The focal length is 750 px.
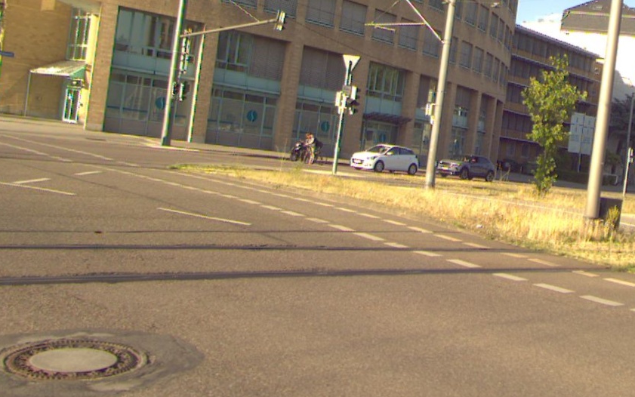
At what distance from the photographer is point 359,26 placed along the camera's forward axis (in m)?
51.1

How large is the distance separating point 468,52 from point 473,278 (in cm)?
5444

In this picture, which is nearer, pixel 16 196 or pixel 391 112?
pixel 16 196

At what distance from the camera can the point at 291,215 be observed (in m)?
13.0

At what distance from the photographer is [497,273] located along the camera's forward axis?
966 centimetres

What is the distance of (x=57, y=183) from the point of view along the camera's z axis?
14.3m

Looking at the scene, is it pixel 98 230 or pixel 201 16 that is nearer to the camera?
pixel 98 230

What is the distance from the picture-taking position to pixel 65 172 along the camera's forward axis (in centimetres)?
1683

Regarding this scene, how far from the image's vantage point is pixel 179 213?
1177 cm

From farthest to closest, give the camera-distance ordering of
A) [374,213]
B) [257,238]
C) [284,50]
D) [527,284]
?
1. [284,50]
2. [374,213]
3. [257,238]
4. [527,284]

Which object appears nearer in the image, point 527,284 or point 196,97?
point 527,284

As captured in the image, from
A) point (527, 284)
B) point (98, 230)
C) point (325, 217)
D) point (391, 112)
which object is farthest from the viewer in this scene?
point (391, 112)

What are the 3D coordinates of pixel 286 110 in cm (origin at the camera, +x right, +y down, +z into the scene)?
(-181, -540, 4858)

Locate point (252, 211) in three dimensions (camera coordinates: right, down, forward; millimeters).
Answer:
(-1023, 202, 12977)

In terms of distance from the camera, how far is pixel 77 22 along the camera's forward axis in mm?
53190

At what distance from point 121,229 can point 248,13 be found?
38.3 m

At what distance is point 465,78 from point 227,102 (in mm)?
22331

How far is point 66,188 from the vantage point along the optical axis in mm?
13395

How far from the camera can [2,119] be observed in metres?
46.7

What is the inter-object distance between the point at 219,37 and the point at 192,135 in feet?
19.1

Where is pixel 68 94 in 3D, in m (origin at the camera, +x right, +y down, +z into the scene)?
(-16.12, -6.79, 53.96)

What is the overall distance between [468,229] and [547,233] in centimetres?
165

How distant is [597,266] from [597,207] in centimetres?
370
